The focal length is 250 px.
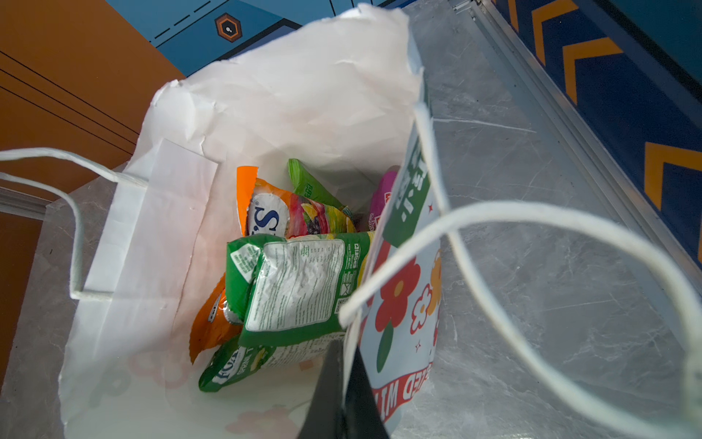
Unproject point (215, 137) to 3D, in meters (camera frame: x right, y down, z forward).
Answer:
(-0.099, -0.055, 0.193)

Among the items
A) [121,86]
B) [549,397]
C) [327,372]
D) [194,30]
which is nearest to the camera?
[327,372]

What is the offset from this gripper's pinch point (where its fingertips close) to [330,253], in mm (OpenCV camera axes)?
(-7, -25, 72)

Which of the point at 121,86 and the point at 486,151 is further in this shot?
the point at 121,86

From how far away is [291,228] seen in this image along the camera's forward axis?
0.186 meters

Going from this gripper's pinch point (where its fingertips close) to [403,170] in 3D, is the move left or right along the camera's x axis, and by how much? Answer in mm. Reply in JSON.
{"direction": "right", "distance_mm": 22}

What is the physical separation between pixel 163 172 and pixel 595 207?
17.28 inches

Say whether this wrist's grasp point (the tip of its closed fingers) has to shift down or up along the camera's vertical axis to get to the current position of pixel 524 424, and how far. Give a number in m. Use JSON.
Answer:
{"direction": "down", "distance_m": 0.152}

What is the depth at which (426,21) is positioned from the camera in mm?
450

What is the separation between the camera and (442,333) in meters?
0.295

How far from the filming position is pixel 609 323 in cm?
25.1

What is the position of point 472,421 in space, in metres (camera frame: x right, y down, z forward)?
(0.139, 0.210, 0.263)

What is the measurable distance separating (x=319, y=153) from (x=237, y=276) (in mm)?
123

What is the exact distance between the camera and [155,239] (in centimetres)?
18.3

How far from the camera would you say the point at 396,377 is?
0.132m

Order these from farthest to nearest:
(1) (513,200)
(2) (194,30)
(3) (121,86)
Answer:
1. (3) (121,86)
2. (2) (194,30)
3. (1) (513,200)

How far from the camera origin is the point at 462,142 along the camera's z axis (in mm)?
359

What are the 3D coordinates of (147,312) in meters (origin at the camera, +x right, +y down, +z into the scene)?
(-0.143, 0.069, 0.180)

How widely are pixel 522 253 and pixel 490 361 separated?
122mm

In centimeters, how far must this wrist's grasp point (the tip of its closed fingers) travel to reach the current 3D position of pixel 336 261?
7.7

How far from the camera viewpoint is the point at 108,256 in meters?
0.167

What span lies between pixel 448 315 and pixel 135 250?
0.315 metres

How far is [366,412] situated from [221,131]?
0.195m

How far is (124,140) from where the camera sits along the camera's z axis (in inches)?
23.54

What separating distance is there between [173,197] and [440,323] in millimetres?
305

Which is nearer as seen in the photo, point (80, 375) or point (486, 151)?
point (80, 375)

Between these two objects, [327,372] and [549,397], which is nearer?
[327,372]
